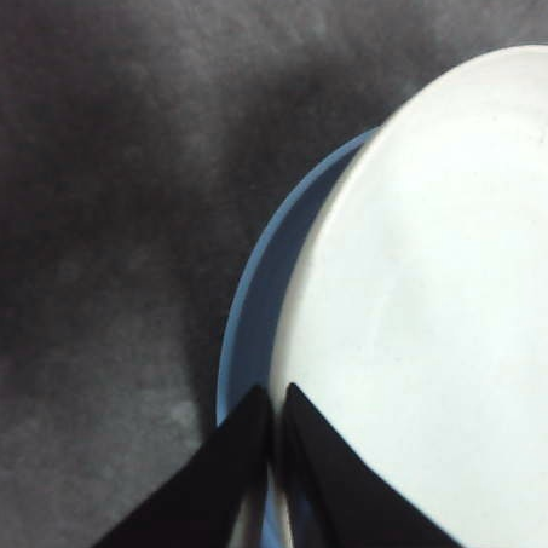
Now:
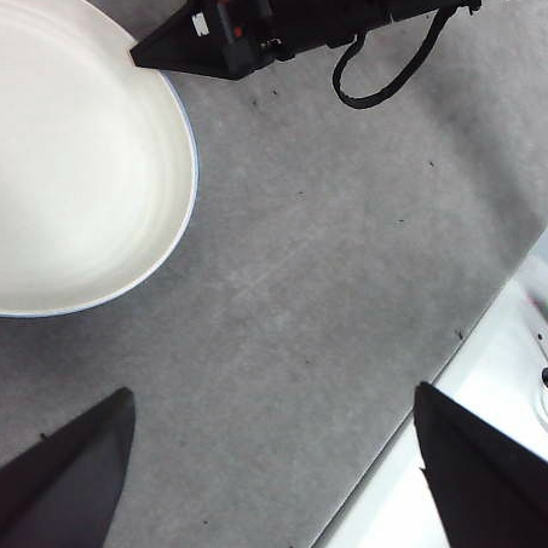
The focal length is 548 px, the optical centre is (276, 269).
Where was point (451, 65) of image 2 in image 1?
out of view
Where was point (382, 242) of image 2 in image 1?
out of view
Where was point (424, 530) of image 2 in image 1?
out of view
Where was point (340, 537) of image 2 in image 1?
out of view
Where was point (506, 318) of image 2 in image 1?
out of view
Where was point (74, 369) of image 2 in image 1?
out of view
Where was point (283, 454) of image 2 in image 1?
out of view
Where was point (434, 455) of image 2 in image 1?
on the gripper
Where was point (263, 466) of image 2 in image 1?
out of view
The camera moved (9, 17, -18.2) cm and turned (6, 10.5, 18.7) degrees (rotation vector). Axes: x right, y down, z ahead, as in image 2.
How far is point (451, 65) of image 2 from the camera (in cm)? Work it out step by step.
Same point in image 1: out of view, so can't triangulate
Depth by eye ≈ 57.2 cm
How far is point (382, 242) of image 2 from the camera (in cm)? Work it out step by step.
Same point in image 1: out of view, so can't triangulate
Depth by eye ≈ 44.3 cm
